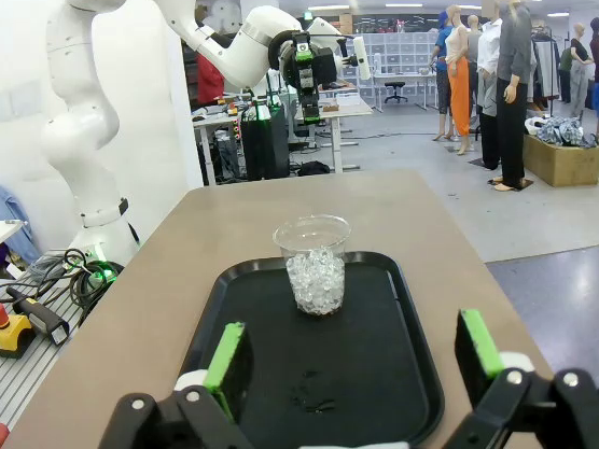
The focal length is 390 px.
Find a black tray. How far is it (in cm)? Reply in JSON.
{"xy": [348, 379], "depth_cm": 35.5}
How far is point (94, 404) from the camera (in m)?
0.333
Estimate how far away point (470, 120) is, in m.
4.199
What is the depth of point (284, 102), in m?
3.803
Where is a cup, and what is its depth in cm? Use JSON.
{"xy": [321, 290], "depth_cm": 43.4}
